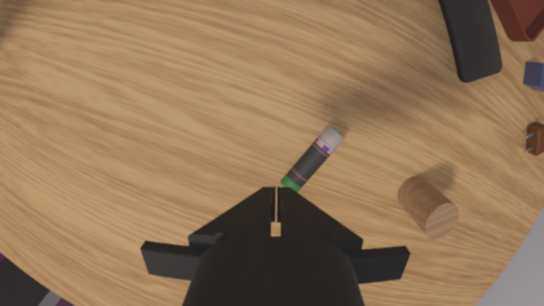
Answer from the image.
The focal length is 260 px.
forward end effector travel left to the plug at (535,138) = 7.9 cm.
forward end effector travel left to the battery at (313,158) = 7.3 cm.
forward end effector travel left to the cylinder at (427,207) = 4.0 cm.
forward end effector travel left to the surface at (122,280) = 8.2 cm.
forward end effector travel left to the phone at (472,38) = 8.7 cm.
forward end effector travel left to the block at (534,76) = 8.0 cm.
